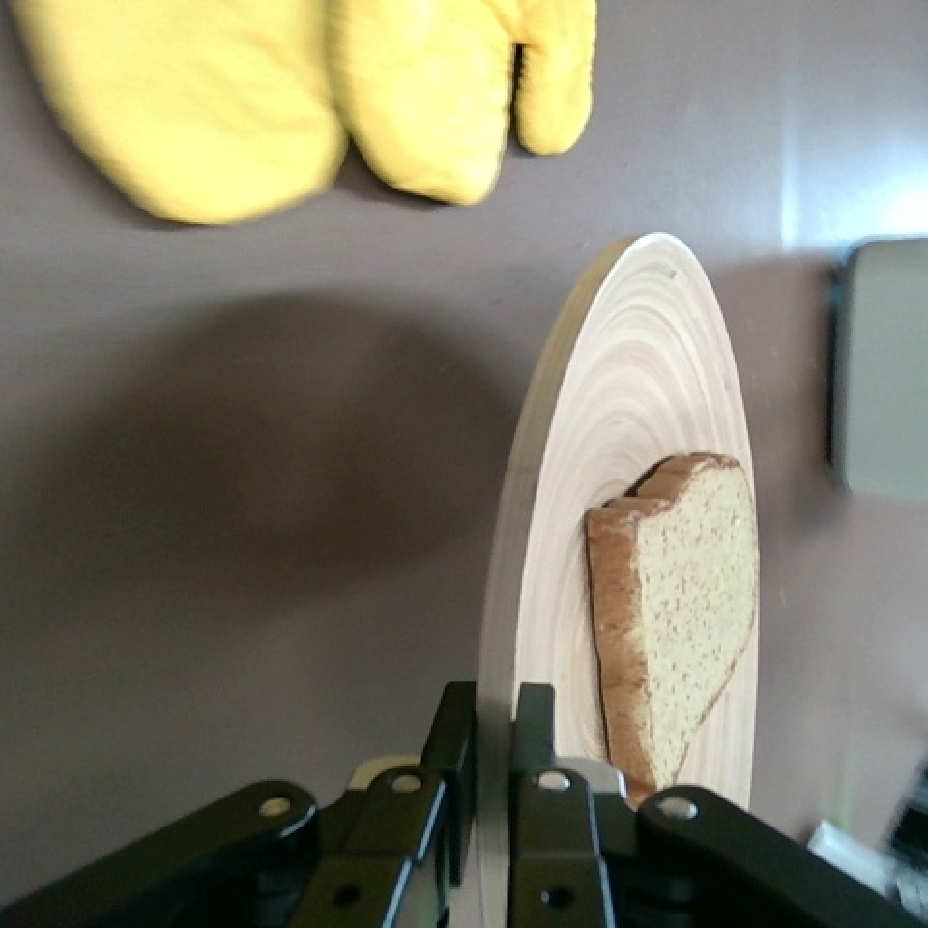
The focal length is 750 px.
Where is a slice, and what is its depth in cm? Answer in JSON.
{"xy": [673, 546], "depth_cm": 27.5}
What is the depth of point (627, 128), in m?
0.42
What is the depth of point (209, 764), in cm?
26.5
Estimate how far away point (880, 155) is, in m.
0.77
